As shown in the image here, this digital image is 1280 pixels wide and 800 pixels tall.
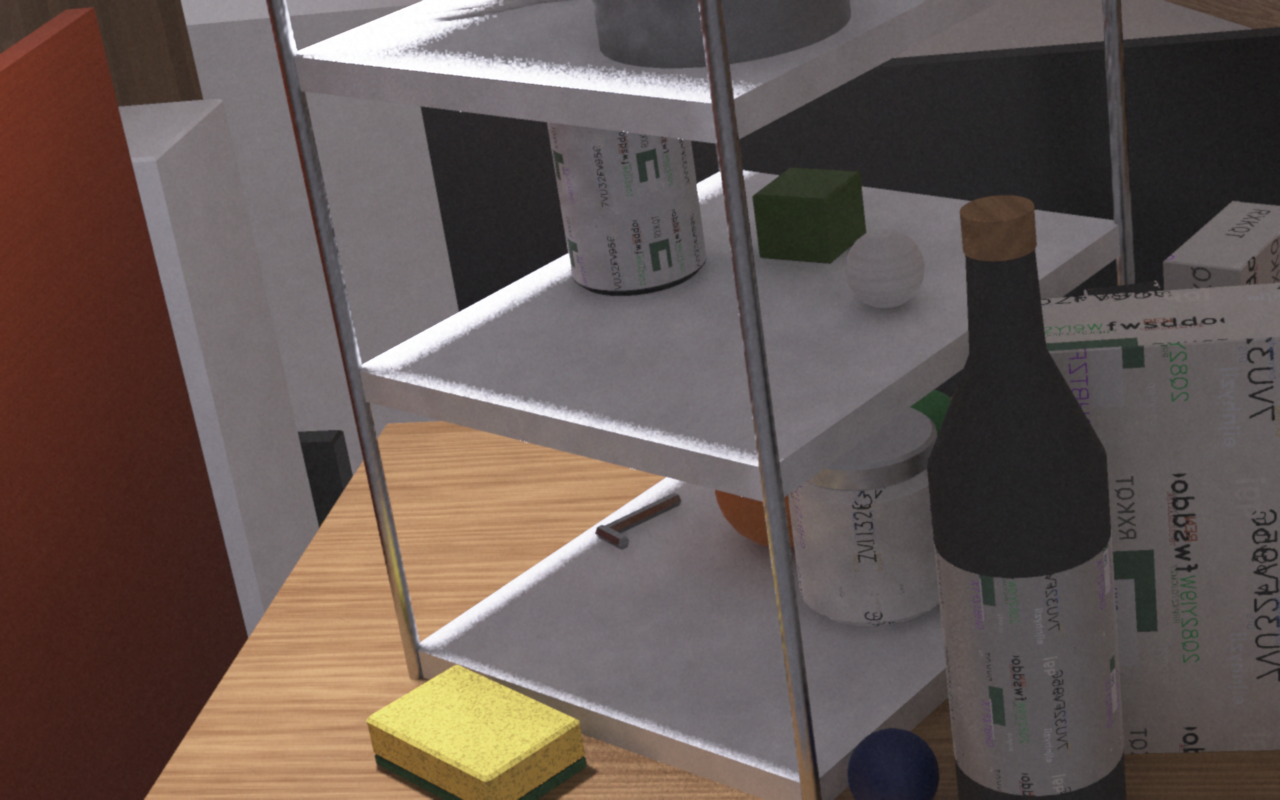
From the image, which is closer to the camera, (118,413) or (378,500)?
(378,500)

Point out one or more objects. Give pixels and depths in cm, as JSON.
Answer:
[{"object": "hex key", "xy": [634, 520], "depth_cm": 130.8}, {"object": "sponge", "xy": [476, 740], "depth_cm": 110.4}]

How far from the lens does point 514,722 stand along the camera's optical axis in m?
1.114

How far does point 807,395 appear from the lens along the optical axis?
1.044m

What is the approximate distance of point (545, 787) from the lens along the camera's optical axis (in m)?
1.101

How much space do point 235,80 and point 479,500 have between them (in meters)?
4.208

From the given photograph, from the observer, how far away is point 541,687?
1.162 metres

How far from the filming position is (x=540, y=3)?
110.4 cm

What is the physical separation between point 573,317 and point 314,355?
262.5cm

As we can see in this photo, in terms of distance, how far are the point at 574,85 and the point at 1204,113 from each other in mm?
743

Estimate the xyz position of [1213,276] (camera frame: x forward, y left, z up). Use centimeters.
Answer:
(115.1, -29.6, 6.4)

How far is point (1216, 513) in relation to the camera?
3.294 feet

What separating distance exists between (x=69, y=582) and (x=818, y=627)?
1.628 ft

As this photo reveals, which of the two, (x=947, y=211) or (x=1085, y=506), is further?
(x=947, y=211)

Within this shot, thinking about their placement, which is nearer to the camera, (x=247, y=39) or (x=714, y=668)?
(x=714, y=668)

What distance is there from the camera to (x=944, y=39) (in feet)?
16.131

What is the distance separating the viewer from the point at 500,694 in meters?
1.140

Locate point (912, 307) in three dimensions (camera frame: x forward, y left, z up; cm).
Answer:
(112.1, -13.7, 4.7)
